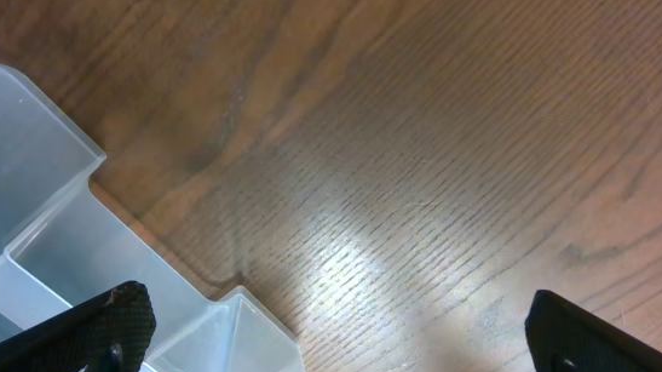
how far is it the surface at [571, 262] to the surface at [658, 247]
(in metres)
Just about 0.064 metres.
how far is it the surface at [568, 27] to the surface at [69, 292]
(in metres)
Just about 0.313 metres.
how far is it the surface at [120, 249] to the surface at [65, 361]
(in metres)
Just about 0.165 metres.
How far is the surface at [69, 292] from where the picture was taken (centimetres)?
It's 22.4 centimetres away.
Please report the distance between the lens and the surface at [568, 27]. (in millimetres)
The camera is 206 millimetres from the surface at [568, 27].
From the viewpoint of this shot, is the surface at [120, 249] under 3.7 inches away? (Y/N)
N
